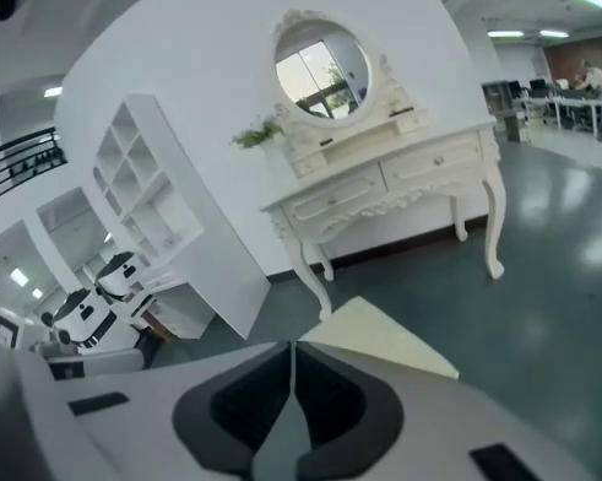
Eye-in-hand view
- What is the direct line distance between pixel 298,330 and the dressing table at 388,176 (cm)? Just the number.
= 104.4
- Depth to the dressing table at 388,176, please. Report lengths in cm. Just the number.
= 65.4
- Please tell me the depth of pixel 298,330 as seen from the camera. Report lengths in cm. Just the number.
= 115.9
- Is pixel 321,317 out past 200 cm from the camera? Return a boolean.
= false
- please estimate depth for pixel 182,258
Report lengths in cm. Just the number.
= 104.5
